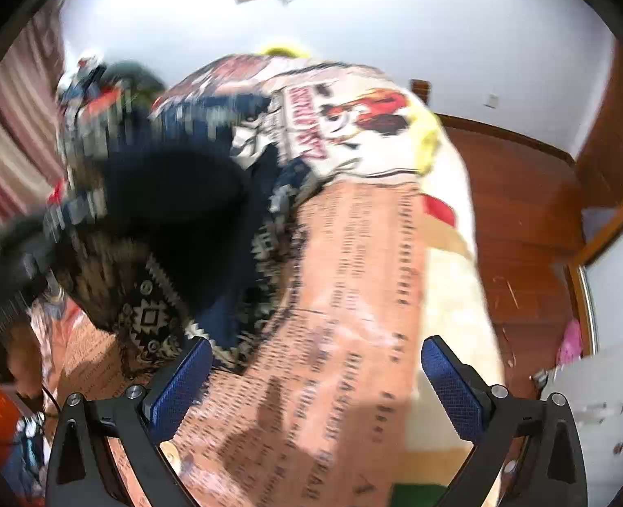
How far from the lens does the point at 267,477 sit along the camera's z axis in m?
0.107

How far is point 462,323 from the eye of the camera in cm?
18.5

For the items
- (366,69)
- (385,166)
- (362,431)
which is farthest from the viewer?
(366,69)

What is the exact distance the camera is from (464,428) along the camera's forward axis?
58 millimetres

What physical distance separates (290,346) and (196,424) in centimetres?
9.5

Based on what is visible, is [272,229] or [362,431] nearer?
[362,431]

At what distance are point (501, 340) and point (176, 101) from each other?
1.288 m

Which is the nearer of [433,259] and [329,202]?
[433,259]

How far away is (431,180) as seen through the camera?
35.9 centimetres

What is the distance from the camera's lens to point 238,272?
18.1 centimetres

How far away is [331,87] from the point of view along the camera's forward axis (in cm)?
43.6

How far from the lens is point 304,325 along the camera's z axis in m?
0.191

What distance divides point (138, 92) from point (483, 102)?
2255 mm

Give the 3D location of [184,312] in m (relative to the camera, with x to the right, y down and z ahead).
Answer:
(-0.097, 0.044, 0.170)

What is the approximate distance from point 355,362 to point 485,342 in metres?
0.131

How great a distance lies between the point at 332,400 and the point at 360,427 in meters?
0.027

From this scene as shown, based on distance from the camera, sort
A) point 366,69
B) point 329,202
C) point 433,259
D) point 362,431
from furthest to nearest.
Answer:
point 366,69 > point 329,202 > point 433,259 > point 362,431

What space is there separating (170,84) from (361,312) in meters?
1.922

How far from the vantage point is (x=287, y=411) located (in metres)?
0.146

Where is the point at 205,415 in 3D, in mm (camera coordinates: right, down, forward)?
(-77, 115, 142)

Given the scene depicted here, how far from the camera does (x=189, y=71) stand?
1.182m

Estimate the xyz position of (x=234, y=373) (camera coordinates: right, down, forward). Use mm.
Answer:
(-60, 92, 171)

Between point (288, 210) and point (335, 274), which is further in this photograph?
point (288, 210)
